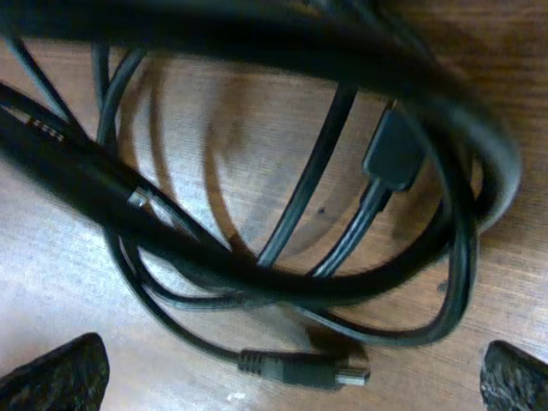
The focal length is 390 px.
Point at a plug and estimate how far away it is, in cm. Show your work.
Position in the image: (314, 370)
Edge pixels: (301, 385), (305, 353)
Apparent size = sqrt((305 - 301)^2 + (385 - 353)^2) = 32 px
Actual size: about 1.2 cm
Distance from the camera = focal length * actual size / apparent size = 390 * 1.2 / 32 = 14.6 cm
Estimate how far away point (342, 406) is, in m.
0.164
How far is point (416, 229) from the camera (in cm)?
12.6
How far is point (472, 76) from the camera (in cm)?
10.6
